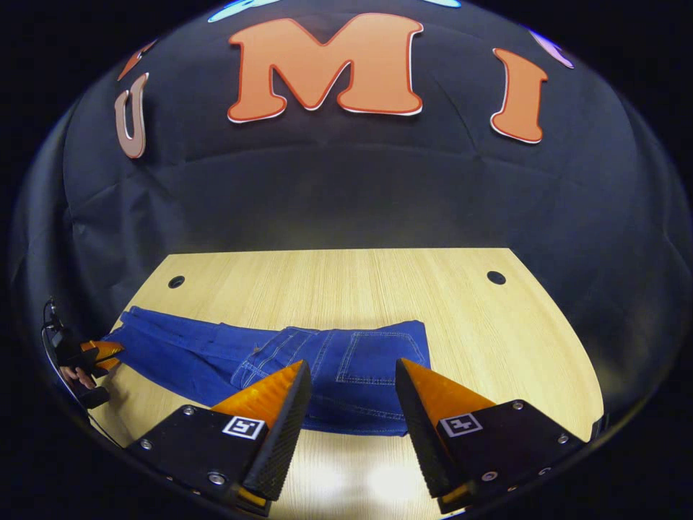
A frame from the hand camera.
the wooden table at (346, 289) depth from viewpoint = 20.6 inches
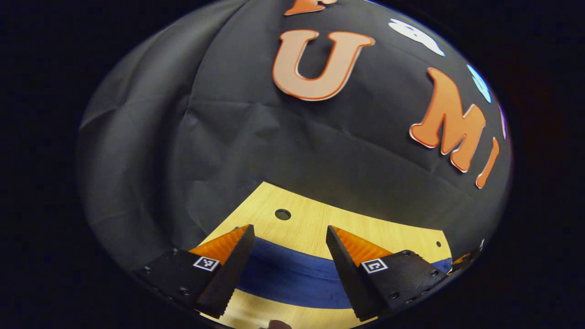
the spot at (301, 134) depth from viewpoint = 17.3 inches
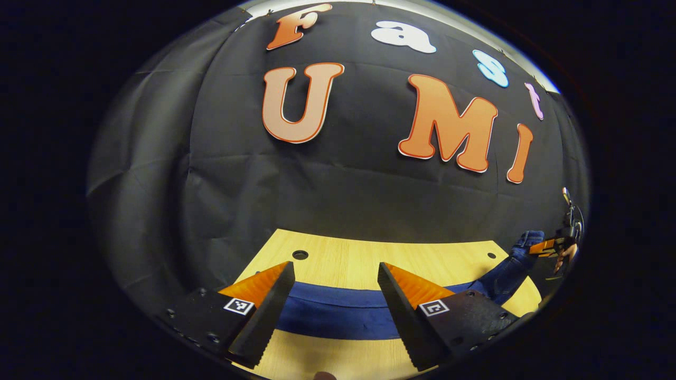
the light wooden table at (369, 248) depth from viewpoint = 22.2 inches
